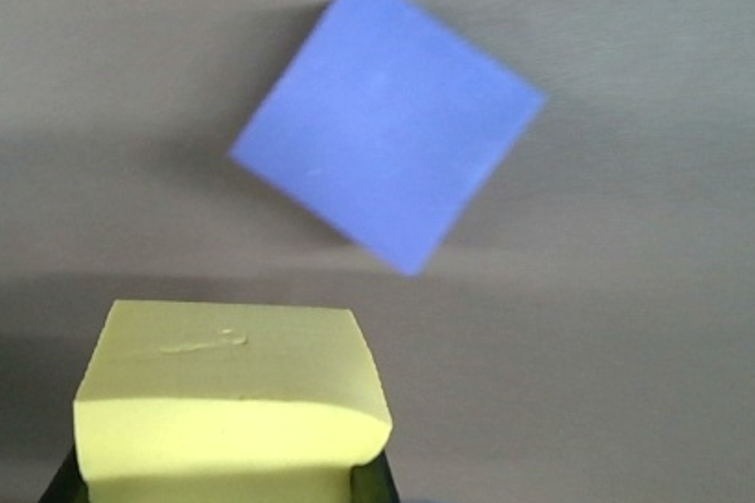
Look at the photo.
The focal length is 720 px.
Input: From the camera's view, does putting your hand on the left side of the yellow block @ (227, 417) and pushing move the yellow block @ (227, 417) toward the purple block @ (387, 122)?
Output: yes
Input: Which direction should the yellow block @ (227, 417) be nudged, left or right, to bring it sideways toward the purple block @ (387, 122) in the picture?
Output: right
